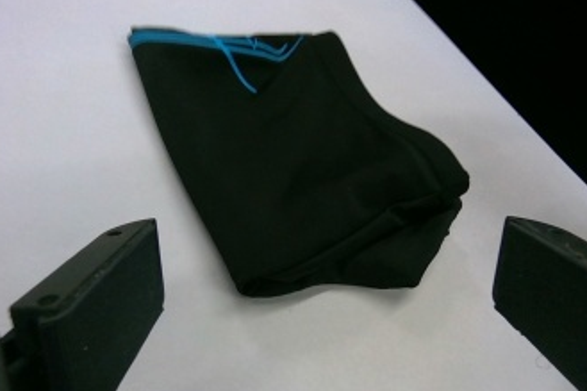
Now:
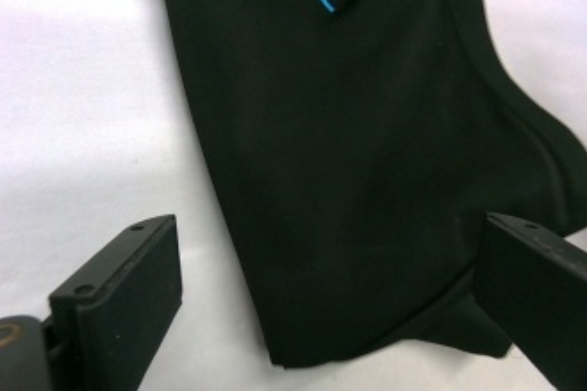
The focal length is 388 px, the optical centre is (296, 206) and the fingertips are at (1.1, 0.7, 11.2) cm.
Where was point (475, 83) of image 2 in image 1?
[357, 116]
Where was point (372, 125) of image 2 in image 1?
[289, 149]
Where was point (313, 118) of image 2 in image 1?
[248, 149]
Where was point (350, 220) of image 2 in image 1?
[279, 200]
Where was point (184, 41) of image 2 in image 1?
[160, 115]
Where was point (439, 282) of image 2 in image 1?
[347, 228]
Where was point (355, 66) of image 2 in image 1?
[274, 119]
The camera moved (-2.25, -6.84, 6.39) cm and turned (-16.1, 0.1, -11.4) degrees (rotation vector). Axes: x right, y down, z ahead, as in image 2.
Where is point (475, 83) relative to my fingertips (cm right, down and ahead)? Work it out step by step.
Same point in image 1: (357, 116)
Lens distortion: small
Corrected for the turn = (357, 116) rotated by (16.1, -0.1, 11.4) degrees = (393, 7)
Disparity in x = 393 - 475 = -82 px
Pixels from centre = 393 - 296 = 97 px
Depth = (focal length · move right - pixels from centre · move ahead) / disparity = (388 · (-2.25) - 97 · 6.39) / (-82) = (-873 - 619.83) / (-82) = -1492.83 / (-82) = 18.2 cm
Right of the camera = (x - centre x) · depth / focal length = (475 - 296) · 18.2 / 388 = 8.4 cm
Down from the camera = (y - centre y) · depth / focal length = (83 - 206) · 18.2 / 388 = -5.8 cm
Offset = (right, down, depth) - fingertips = (8.4, -5.8, 18.2) - (1.1, 0.7, 11.2) = (7.3, -6.5, 7.0) cm
Between the fingers? no
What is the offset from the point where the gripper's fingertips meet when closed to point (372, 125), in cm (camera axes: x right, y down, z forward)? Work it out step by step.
Same point in image 1: (289, 149)
Lens distortion: small
Corrected for the turn = (289, 149) rotated by (16.1, -0.1, 11.4) degrees = (312, 30)
Disparity in y = 30 - 125 = -95 px
Pixels from centre = 30 - 206 = -176 px
Depth = (focal length · move down - pixels from centre · move ahead) / disparity = (388 · (-6.84) - (-176) · 6.39) / (-95) = (-2653.92 - (-1124.64)) / (-95) = -1529.28 / (-95) = 16.1 cm
Right of the camera = (x - centre x) · depth / focal length = (372 - 296) · 16.1 / 388 = 3.2 cm
Down from the camera = (y - centre y) · depth / focal length = (125 - 206) · 16.1 / 388 = -3.4 cm
Offset = (right, down, depth) - fingertips = (3.2, -3.4, 16.1) - (1.1, 0.7, 11.2) = (2.1, -4.1, 4.9) cm
Between the fingers? no
